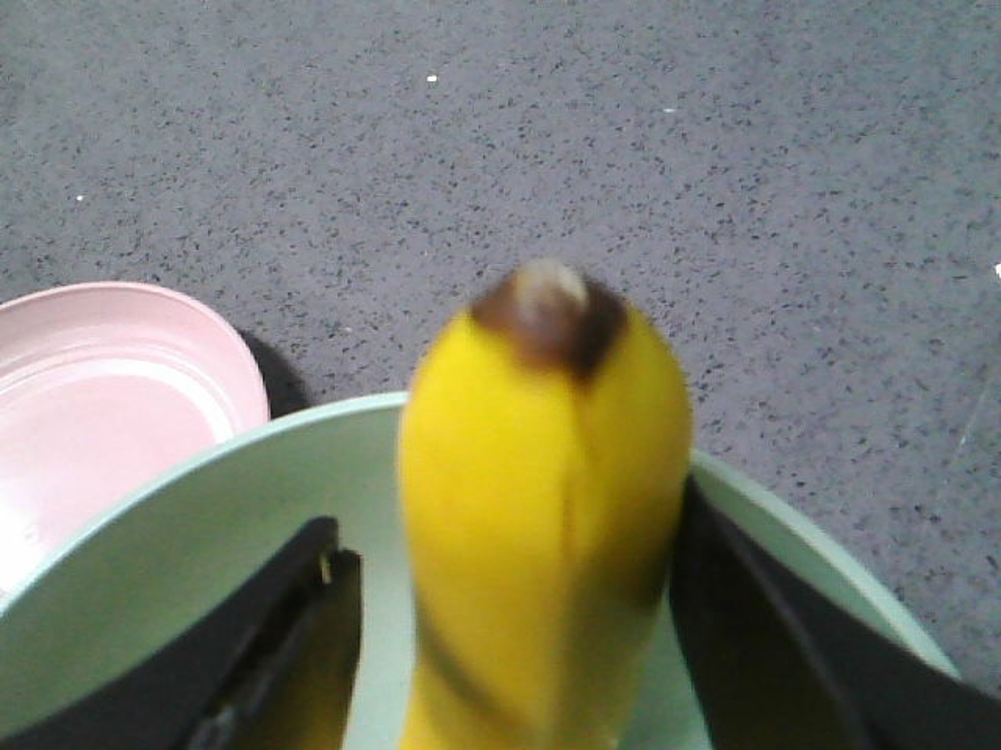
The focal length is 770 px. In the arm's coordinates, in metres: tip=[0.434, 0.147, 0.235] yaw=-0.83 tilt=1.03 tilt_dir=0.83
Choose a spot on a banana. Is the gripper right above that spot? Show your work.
Banana: at (548, 421)
Where the gripper would land: (515, 568)
Gap right in the image ≈ 0.011 m
Gap up in the image ≈ 0.001 m
Image right, in the arm's axes = (cos(yaw), sin(yaw)) = (cos(-0.83), sin(-0.83)) = (0.675, -0.738)
Image up, in the arm's axes = (-sin(yaw), cos(yaw)) = (0.738, 0.675)
Move = gap right × image right + gap up × image up = 0.011 × (0.675, -0.738) + 0.001 × (0.738, 0.675) = (0.008, -0.007) m
Target = tip + move = (0.434, 0.147) + (0.008, -0.007) = (0.442, 0.140) m
Distance to move = √(0.008² + (-0.007)²) = 0.011 m
Lined up (within 0.02 m)? 0.011 < 0.02, so yes
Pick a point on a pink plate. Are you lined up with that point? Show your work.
Pink plate: at (127, 378)
Where the gripper would land: (515, 568)
Gap right in the image ≈ -0.171 m
Gap up in the image ≈ 0.140 m
Image right, in the arm's axes = (cos(yaw), sin(yaw)) = (cos(-0.83), sin(-0.83)) = (0.675, -0.738)
Image up, in the arm's axes = (-sin(yaw), cos(yaw)) = (0.738, 0.675)
Move = gap right × image right + gap up × image up = -0.171 × (0.675, -0.738) + 0.140 × (0.738, 0.675) = (-0.012, 0.221) m
Target = tip + move = (0.434, 0.147) + (-0.012, 0.221) = (0.422, 0.368) m
Distance to move = √((-0.012)² + 0.221²) = 0.221 m
Lined up (within 0.02 m)? 0.221 ≥ 0.02, so no
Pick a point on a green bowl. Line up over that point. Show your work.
Green bowl: at (172, 550)
Where the gripper would land: (515, 568)
Gap right in the image ≈ -0.080 m
Gap up in the image ≈ 0.026 m
Image right, in the arm's axes = (cos(yaw), sin(yaw)) = (cos(-0.83), sin(-0.83)) = (0.675, -0.738)
Image up, in the arm's axes = (-sin(yaw), cos(yaw)) = (0.738, 0.675)
Move = gap right × image right + gap up × image up = -0.080 × (0.675, -0.738) + 0.026 × (0.738, 0.675) = (-0.035, 0.077) m
Target = tip + move = (0.434, 0.147) + (-0.035, 0.077) = (0.399, 0.224) m
Distance to move = √((-0.035)² + 0.077²) = 0.085 m
Lined up already (within 0.02 m)? 0.085 ≥ 0.02, so no
